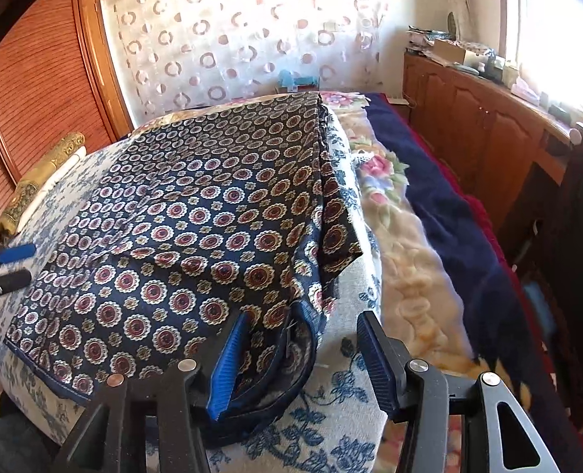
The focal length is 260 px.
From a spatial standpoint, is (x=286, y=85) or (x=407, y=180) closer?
(x=407, y=180)

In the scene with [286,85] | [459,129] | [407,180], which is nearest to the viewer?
[407,180]

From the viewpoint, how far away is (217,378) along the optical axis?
0.239 ft

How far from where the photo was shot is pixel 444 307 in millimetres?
408

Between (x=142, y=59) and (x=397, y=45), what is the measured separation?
2.13 meters

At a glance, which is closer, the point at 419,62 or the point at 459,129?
the point at 459,129

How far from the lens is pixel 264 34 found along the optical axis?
156.1cm

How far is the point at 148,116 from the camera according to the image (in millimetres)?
2028

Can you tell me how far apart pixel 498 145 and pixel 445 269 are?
2.995ft

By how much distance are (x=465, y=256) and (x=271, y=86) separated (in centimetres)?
198.0

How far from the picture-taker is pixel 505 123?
789 mm

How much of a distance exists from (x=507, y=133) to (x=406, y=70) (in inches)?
48.45

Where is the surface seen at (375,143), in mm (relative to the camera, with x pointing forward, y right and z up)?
(866, 299, 340)

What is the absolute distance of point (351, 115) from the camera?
3.525 feet

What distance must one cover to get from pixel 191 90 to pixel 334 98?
4.447ft

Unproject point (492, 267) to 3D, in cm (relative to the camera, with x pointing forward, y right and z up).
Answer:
(44.2, 43.7, -6.0)

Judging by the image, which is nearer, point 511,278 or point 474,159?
point 511,278

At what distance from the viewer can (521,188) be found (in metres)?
0.77

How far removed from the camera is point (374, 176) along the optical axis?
2.368ft

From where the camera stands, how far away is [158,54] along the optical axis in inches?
62.89

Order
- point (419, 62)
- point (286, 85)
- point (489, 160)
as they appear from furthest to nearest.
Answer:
point (286, 85)
point (419, 62)
point (489, 160)

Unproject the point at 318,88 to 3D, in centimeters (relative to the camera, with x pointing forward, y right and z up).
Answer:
(173.8, 18.7, 112.6)

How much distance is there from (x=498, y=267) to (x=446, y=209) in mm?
209
